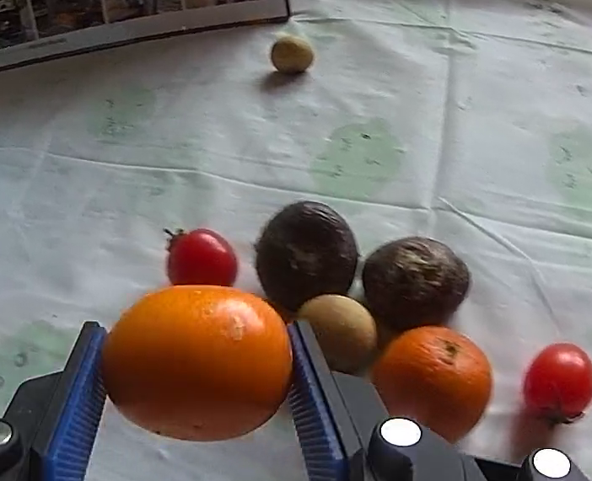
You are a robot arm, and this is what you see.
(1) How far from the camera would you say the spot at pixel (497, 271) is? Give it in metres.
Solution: 0.207 metres
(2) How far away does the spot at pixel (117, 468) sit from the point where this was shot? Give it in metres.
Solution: 0.160 metres
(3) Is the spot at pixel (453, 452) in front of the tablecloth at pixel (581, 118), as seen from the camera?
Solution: yes
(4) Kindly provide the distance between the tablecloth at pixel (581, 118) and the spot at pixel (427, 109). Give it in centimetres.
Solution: 9.9 centimetres
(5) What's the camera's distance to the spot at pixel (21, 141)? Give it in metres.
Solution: 0.298 metres
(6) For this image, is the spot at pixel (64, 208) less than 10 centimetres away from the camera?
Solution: no
